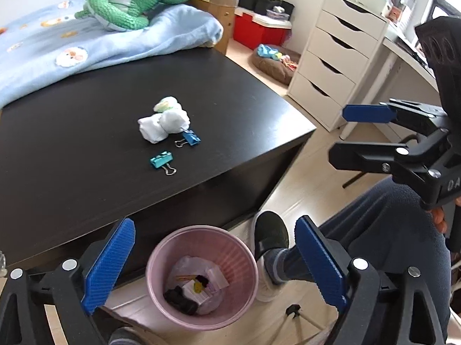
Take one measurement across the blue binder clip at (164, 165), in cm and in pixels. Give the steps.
Real span: about 3.2 cm
Endpoints: (159, 154), (170, 175)
Span in the image = sqrt((170 - 159)^2 + (175 - 154)^2) = 24 px
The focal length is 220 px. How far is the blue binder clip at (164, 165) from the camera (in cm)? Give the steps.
Distance from the camera = focal length * real span / span in the image = 220 * 3.2 / 24 = 29.3 cm
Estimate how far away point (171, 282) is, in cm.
48.4
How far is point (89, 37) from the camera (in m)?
0.473
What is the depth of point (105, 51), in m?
0.408
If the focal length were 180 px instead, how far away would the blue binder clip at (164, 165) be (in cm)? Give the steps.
Distance from the camera = focal length * real span / span in the image = 180 * 3.2 / 24 = 24.0 cm
